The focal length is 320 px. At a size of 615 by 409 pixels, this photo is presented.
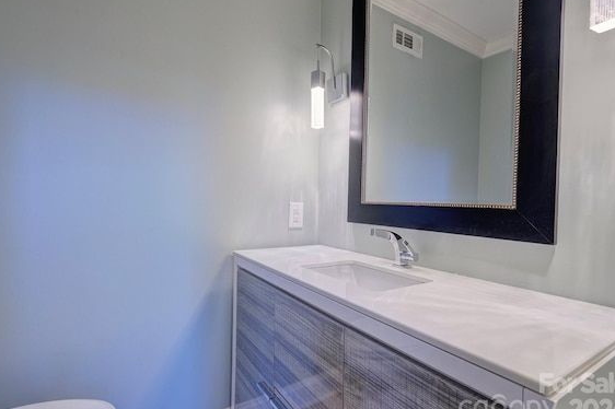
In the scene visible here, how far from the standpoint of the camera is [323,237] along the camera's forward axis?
5.59ft

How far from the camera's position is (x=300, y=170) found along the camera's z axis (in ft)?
5.50

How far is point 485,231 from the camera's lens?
3.20 feet

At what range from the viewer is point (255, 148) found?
1.54m

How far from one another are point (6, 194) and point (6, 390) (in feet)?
2.23

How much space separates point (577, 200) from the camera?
0.81 m

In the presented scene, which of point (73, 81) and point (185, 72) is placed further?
point (185, 72)

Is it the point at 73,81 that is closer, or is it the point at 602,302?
the point at 602,302

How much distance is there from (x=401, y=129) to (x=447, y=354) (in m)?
0.97

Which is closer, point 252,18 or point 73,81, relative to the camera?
point 73,81

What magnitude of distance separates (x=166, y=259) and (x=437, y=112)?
123cm

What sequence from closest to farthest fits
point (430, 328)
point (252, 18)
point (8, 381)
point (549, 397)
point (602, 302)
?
point (549, 397), point (430, 328), point (602, 302), point (8, 381), point (252, 18)

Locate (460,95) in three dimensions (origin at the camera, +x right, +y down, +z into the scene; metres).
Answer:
(0.52, -0.37, 1.08)

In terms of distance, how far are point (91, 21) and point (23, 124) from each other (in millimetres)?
458

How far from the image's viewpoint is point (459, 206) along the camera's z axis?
1050mm

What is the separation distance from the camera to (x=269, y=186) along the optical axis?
1.59 m

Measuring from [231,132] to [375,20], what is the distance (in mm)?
811

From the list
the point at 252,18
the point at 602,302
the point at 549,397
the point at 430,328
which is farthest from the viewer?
the point at 252,18

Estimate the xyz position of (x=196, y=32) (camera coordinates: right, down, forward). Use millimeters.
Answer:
(-489, -759, 1390)

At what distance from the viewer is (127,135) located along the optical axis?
1.25 meters

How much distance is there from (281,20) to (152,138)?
2.93ft

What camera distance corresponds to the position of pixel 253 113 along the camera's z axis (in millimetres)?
1536

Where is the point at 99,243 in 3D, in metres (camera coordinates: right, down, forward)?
(-0.80, 0.15, 1.21)
